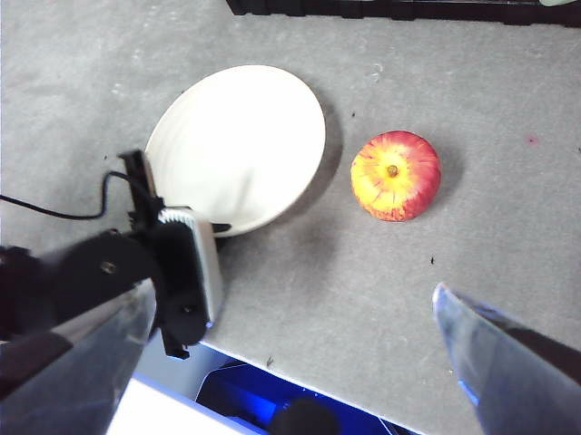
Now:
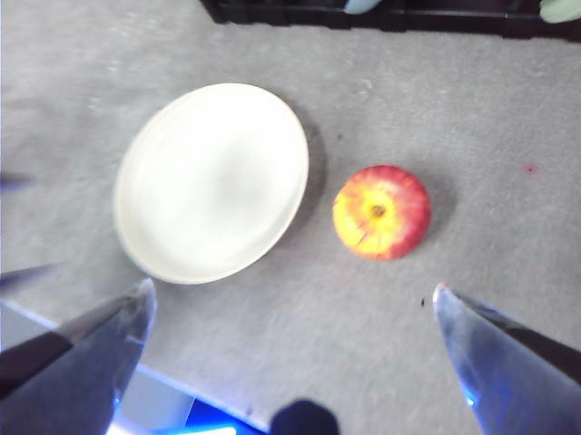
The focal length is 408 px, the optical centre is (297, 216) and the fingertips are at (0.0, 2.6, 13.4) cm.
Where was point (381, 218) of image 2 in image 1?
[396, 177]
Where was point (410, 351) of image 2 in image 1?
[421, 303]
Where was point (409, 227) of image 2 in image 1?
[422, 184]
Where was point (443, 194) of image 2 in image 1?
[451, 163]
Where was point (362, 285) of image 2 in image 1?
[376, 246]
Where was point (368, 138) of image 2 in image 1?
[380, 115]
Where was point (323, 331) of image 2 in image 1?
[339, 287]
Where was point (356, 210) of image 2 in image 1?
[372, 170]
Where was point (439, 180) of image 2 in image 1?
[447, 151]
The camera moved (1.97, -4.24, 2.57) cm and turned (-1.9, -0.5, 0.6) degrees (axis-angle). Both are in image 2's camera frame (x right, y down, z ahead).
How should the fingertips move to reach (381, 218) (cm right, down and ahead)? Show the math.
Same point in image 1: (396, 177)
Lens distortion: small
Without the rotation = (396, 177) rotated by (1.9, 0.5, -0.6) degrees = (400, 162)
Disparity in y = 162 - 218 = -56 px
Pixels from centre = 162 - 216 = -54 px
Depth = (focal length * move down - pixels from centre * move ahead) / disparity = (408 * (-4.24) - (-54) * 2.57) / (-56) = (-1729.92 - (-138.78)) / (-56) = -1591.14 / (-56) = 28.4 cm
Right of the camera = (x - centre x) * depth / focal length = (381 - 297) * 28.4 / 408 = 5.8 cm
Down from the camera = (y - centre y) * depth / focal length = (218 - 216) * 28.4 / 408 = 0.1 cm
From the fingertips = (right, down, depth) - fingertips = (5.8, 0.1, 28.4) - (0.0, 2.6, 13.4) = (5.8, -2.5, 15.0) cm
Between the fingers? no
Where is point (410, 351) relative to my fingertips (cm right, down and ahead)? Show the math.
Same point in image 1: (421, 303)
Lens distortion: small
Without the rotation = (421, 303) rotated by (1.9, 0.5, -0.6) degrees = (425, 288)
Disparity in y = 288 - 351 = -63 px
Pixels from centre = 288 - 216 = 72 px
Depth = (focal length * move down - pixels from centre * move ahead) / disparity = (408 * (-4.24) - 72 * 2.57) / (-63) = (-1729.92 - 185.04) / (-63) = -1914.96 / (-63) = 30.4 cm
Right of the camera = (x - centre x) * depth / focal length = (410 - 297) * 30.4 / 408 = 8.4 cm
Down from the camera = (y - centre y) * depth / focal length = (351 - 216) * 30.4 / 408 = 10.1 cm
From the fingertips = (right, down, depth) - fingertips = (8.4, 10.1, 30.4) - (0.0, 2.6, 13.4) = (8.4, 7.5, 17.0) cm
Between the fingers? no
